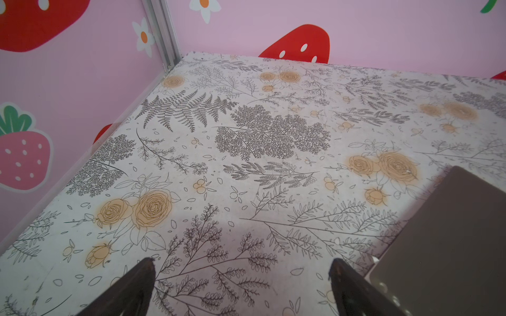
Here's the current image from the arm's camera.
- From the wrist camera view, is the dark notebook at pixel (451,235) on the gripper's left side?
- Nope
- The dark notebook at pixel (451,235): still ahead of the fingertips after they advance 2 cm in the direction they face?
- Yep
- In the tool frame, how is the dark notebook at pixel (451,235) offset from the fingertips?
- Right: 17.3 cm, down: 2.9 cm and forward: 4.6 cm
